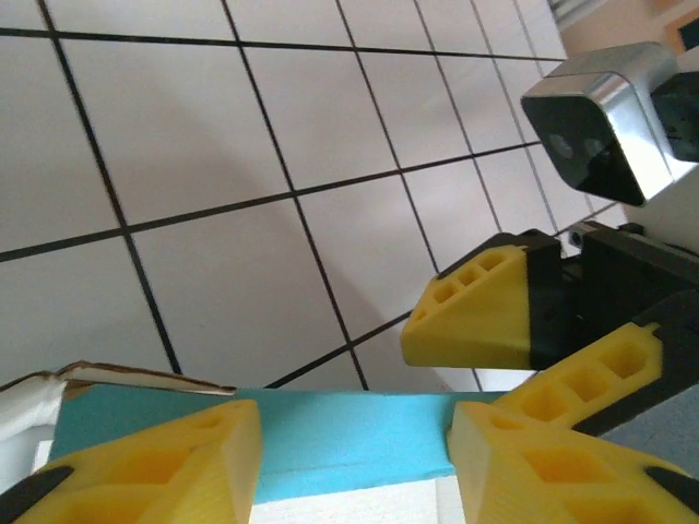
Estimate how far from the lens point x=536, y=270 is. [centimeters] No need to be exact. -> 17 cm
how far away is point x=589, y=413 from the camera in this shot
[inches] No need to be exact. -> 4 in
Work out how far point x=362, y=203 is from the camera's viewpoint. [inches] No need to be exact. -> 12 in
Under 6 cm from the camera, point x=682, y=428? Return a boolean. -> False
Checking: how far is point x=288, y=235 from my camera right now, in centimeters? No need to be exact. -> 26 cm
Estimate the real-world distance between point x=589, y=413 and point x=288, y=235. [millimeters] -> 188 mm
